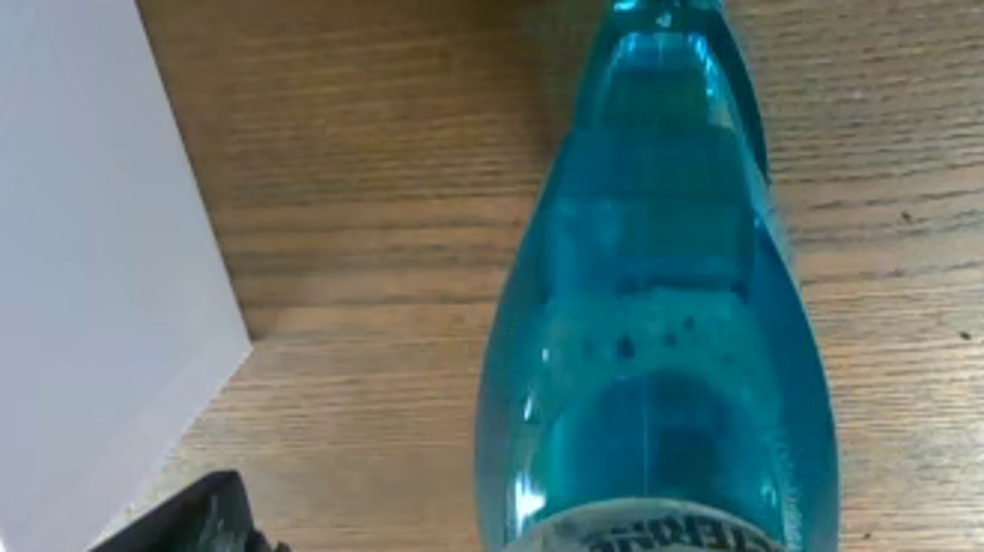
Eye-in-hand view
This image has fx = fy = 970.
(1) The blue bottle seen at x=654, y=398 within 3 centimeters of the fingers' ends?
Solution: Yes
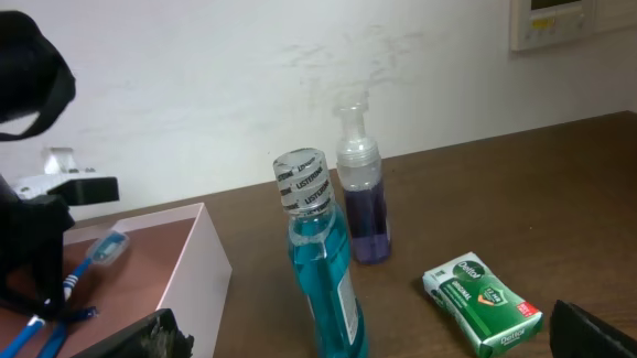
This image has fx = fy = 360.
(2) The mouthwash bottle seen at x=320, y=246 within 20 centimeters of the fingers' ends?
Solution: Yes
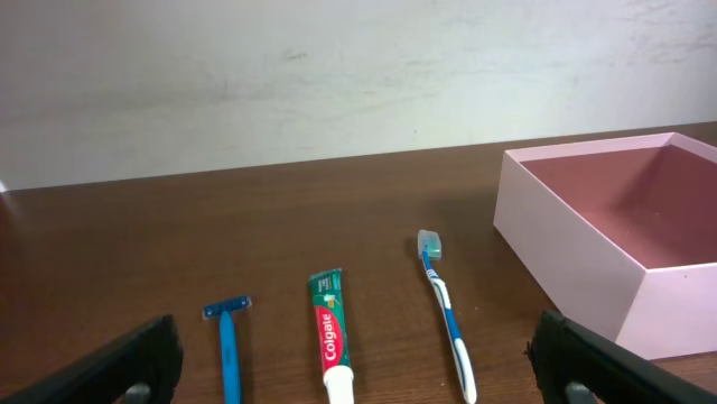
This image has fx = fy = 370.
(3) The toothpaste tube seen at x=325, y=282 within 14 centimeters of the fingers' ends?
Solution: No
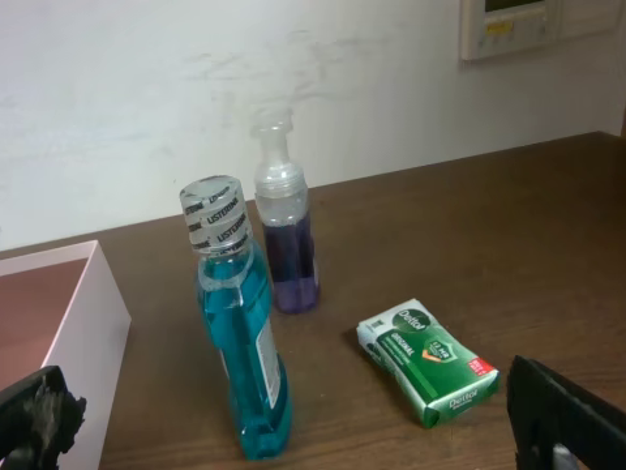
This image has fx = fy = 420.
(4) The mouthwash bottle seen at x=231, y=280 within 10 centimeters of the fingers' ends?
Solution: No
